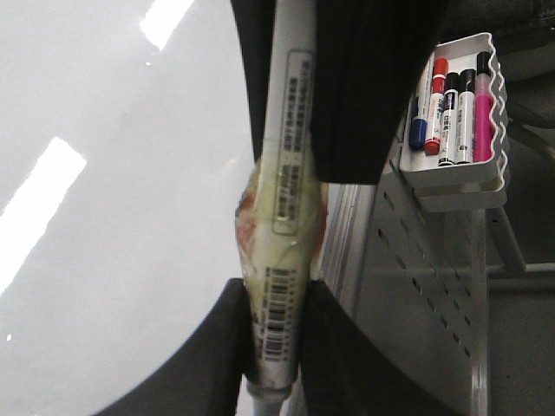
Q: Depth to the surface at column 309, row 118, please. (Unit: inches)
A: Close to 3.5 in.
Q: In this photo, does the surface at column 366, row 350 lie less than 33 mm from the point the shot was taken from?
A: No
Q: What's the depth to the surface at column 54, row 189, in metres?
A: I'd say 0.194 m.
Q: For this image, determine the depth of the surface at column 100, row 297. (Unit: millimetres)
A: Looks like 175 mm.
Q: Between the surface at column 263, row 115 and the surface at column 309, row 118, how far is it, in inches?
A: roughly 0.4 in
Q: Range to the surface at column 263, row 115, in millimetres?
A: 94 mm or so.
